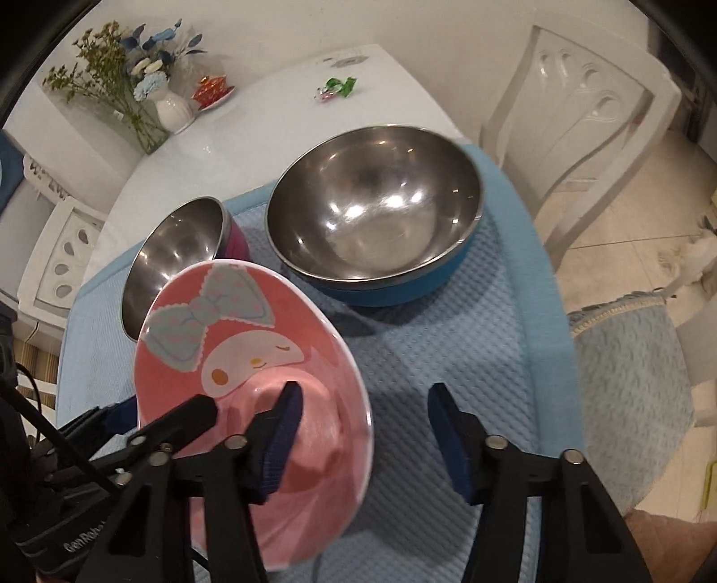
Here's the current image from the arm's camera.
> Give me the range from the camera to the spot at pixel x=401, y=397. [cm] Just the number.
14.6
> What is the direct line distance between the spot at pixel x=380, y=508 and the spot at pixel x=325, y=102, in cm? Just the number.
47.5
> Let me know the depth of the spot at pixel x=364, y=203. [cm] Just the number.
16.8
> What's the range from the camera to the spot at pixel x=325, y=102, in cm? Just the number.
32.2
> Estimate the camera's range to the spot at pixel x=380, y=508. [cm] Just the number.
12.5
